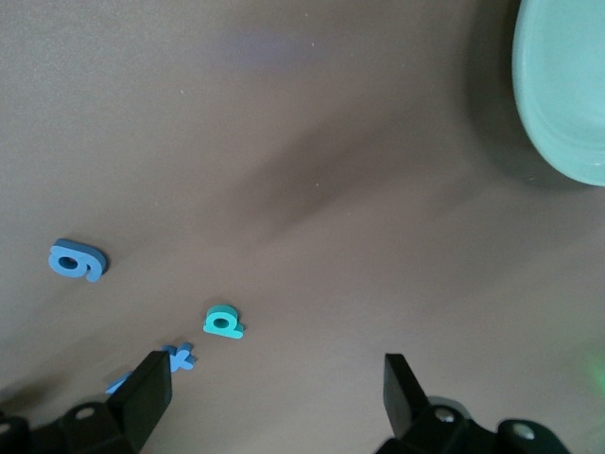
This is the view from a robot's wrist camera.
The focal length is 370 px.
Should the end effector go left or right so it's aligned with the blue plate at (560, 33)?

Right

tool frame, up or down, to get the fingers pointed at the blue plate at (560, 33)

Up

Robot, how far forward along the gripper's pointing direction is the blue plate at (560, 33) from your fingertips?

5.7 centimetres

